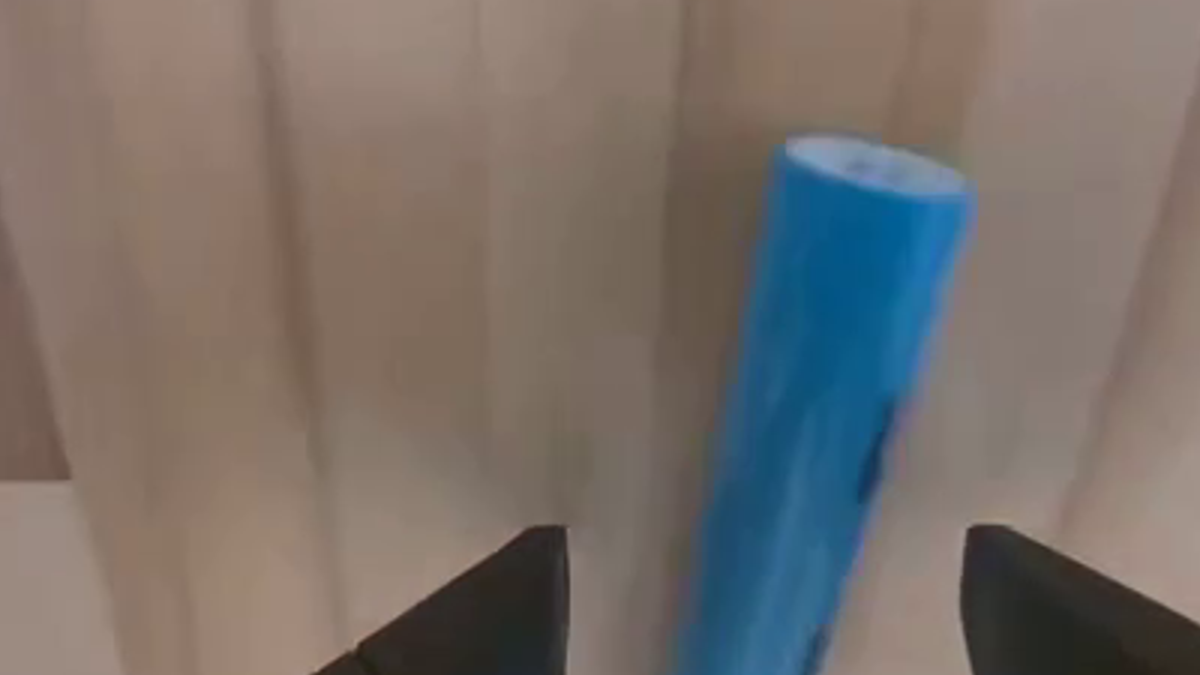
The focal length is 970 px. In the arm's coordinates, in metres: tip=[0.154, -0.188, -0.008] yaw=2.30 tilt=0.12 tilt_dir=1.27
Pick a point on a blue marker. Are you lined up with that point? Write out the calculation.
Blue marker: pixel (802, 505)
Spot straight below the gripper: (775, 566)
Offset right in the image ≈ 0.001 m
Offset up in the image ≈ 0.012 m
Image right, in the arm's axes = (cos(yaw), sin(yaw)) = (cos(2.30), sin(2.30)) = (-0.666, 0.746)
Image up, in the arm's axes = (-sin(yaw), cos(yaw)) = (-0.746, -0.666)
Move = offset right · image right + offset up · image up = 0.001 · (-0.666, 0.746) + 0.012 · (-0.746, -0.666) = (-0.010, -0.007) m
Target = tip + move = (0.154, -0.188) + (-0.010, -0.007) = (0.144, -0.195) m
Length of the move = √((-0.010)² + (-0.007)²) = 0.012 m
Lined up (within 0.02 m)? 0.012 < 0.02, so yes
